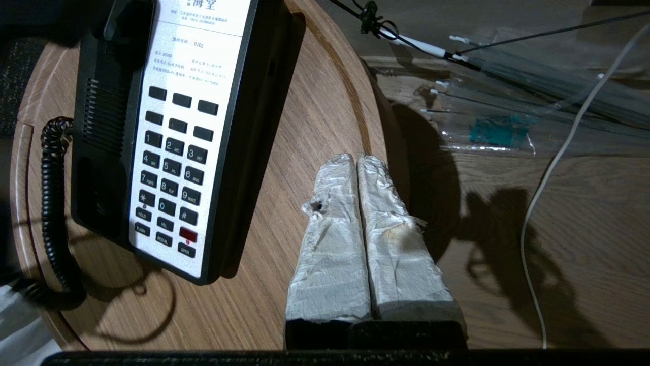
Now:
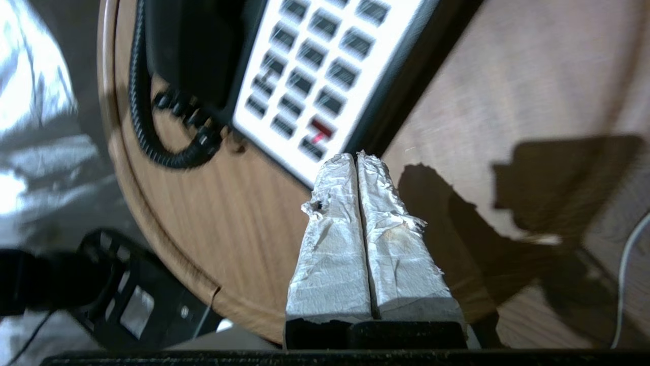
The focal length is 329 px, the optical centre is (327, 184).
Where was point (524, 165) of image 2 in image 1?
hidden
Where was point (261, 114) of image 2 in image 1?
[144, 235]
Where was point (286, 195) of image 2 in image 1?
[184, 290]
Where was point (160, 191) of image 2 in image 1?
[79, 316]
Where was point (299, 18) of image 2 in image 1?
[154, 167]
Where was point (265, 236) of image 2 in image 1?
[175, 329]
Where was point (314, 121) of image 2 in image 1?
[182, 230]
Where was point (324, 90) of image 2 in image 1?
[181, 211]
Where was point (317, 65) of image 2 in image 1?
[172, 195]
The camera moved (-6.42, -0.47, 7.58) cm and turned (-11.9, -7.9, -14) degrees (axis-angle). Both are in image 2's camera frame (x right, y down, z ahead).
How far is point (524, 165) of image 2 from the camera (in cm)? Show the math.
Same point in image 1: hidden, so can't triangulate
Estimated depth ≈ 15.5 cm
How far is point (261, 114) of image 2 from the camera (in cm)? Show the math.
Same point in image 1: (144, 235)
Lens distortion: small
Corrected for the turn = (144, 235) rotated by (11.9, 7.9, 14) degrees = (201, 128)
Disparity in x = 201 − 261 = -60 px
Pixels from centre = 201 − 327 = -126 px
Depth = (focal length × move right − pixels from centre × move ahead) / disparity = (329 × (-6.42) − (-126) × 7.58) / (-60) = (-2112.18 − (-955.08)) / (-60) = -1157.1 / (-60) = 19.3 cm
